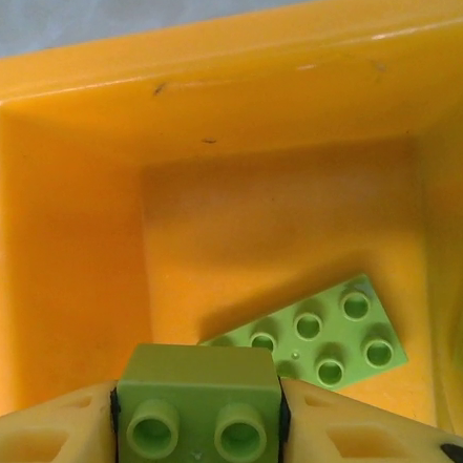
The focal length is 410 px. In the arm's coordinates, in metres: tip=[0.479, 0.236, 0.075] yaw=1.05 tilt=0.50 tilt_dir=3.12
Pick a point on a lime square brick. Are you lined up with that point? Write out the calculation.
Lime square brick: at (198, 407)
Spot straight below the gripper: (199, 400)
Offset right in the picture ~ 0.004 m
Offset up in the picture ~ 0.005 m
Picture right, in the arm's axes = (cos(yaw), sin(yaw)) = (cos(1.05), sin(1.05)) = (0.498, 0.867)
Picture up, in the arm's axes = (-sin(yaw), cos(yaw)) = (-0.867, 0.498)
Move = offset right * picture right + offset up * picture up = 0.004 * (0.498, 0.867) + 0.005 * (-0.867, 0.498) = (-0.002, 0.006) m
New position = tip + move = (0.479, 0.236) + (-0.002, 0.006) = (0.477, 0.242) m
Length of the move = sqrt((-0.002)**2 + 0.006**2) = 0.006 m
Lined up (within 0.02 m)? 0.006 < 0.02, so yes
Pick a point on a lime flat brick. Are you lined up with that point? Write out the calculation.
Lime flat brick: at (312, 335)
Spot straight below the gripper: (199, 400)
Offset right in the picture ~ 0.026 m
Offset up in the picture ~ 0.005 m
Picture right, in the arm's axes = (cos(yaw), sin(yaw)) = (cos(1.05), sin(1.05)) = (0.498, 0.867)
Picture up, in the arm's axes = (-sin(yaw), cos(yaw)) = (-0.867, 0.498)
Move = offset right * picture right + offset up * picture up = 0.026 * (0.498, 0.867) + 0.005 * (-0.867, 0.498) = (0.009, 0.025) m
New position = tip + move = (0.479, 0.236) + (0.009, 0.025) = (0.488, 0.261) m
Length of the move = sqrt(0.009**2 + 0.025**2) = 0.027 m
Lined up (within 0.02 m)? 0.027 >= 0.02, so no
